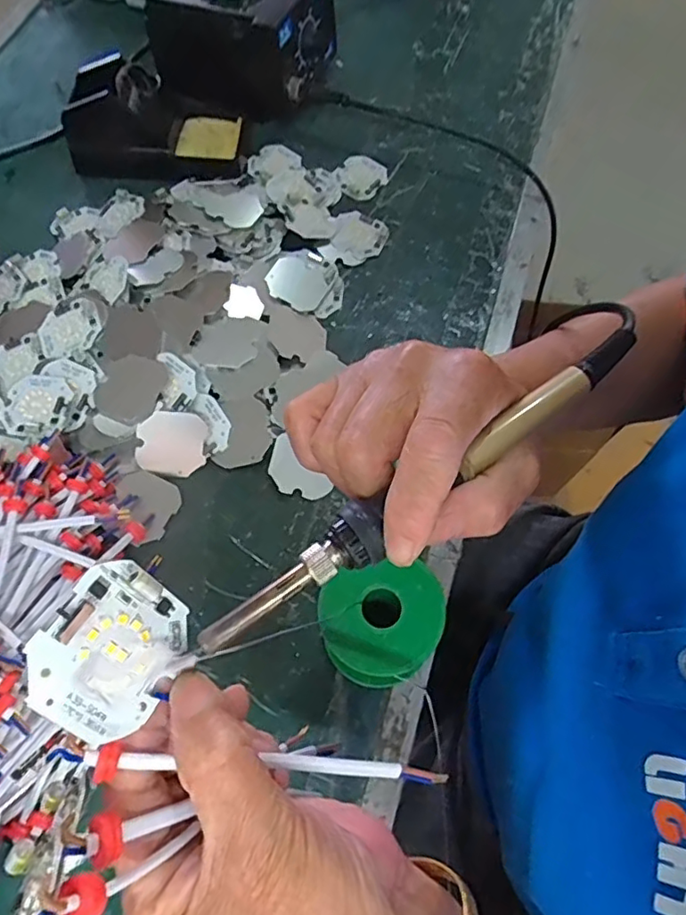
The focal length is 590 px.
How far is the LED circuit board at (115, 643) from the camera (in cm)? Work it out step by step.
Edge pixels: (163, 586), (51, 723)
Actual span ≈ 5.4 cm
Apparent span = sqrt((163 - 51)^2 + (723 - 586)^2) = 177 px
Depth = focal length * actual span / apparent span = 590 * 5.4 / 177 = 18.0 cm
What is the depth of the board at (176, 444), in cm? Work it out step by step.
Edge pixels: (136, 434), (208, 434)
Actual span ≈ 5.1 cm
Apparent span = 208 - 136 = 72 px
Depth = focal length * actual span / apparent span = 590 * 5.1 / 72 = 41.8 cm
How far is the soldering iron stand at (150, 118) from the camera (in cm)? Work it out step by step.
Edge pixels: (60, 118), (242, 120)
Actual span ≈ 15.9 cm
Apparent span = sqrt((242 - 60)^2 + (120 - 118)^2) = 182 px
Depth = focal length * actual span / apparent span = 590 * 15.9 / 182 = 51.5 cm
